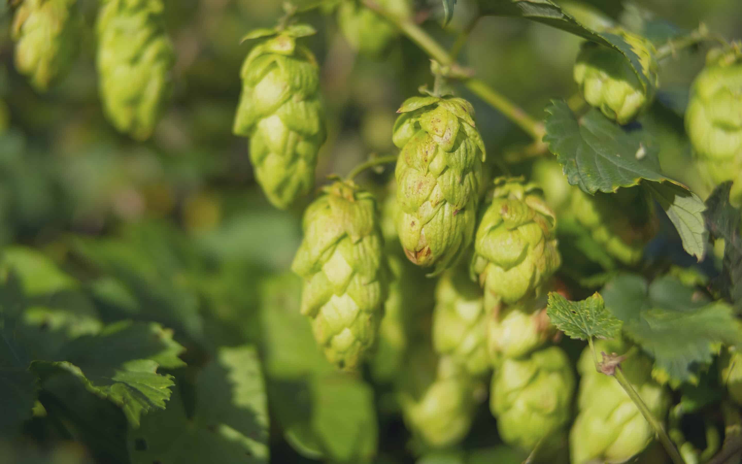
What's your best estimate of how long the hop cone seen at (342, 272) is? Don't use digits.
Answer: four centimetres
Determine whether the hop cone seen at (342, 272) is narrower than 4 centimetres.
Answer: yes
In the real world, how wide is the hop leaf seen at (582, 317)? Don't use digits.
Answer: one centimetre
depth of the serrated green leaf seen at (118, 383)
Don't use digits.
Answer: eighteen centimetres
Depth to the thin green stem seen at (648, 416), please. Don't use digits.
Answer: eighteen centimetres
